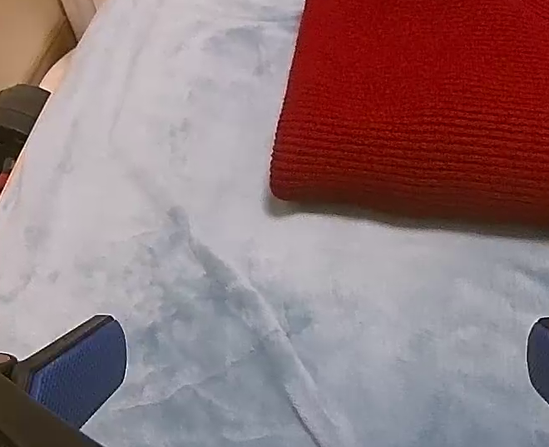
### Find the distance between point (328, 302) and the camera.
38.5 cm.

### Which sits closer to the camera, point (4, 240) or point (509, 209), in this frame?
Point (509, 209).

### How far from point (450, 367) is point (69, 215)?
29.3 cm.

